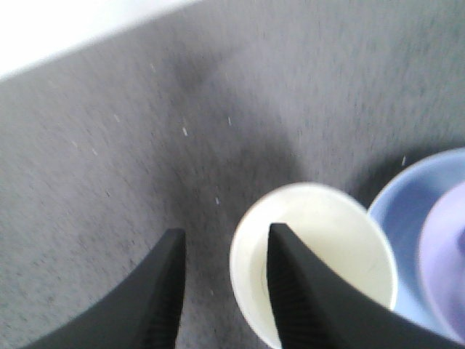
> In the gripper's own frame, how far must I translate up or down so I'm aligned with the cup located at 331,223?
down: 4.5 cm
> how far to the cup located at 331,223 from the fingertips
about 11.8 cm
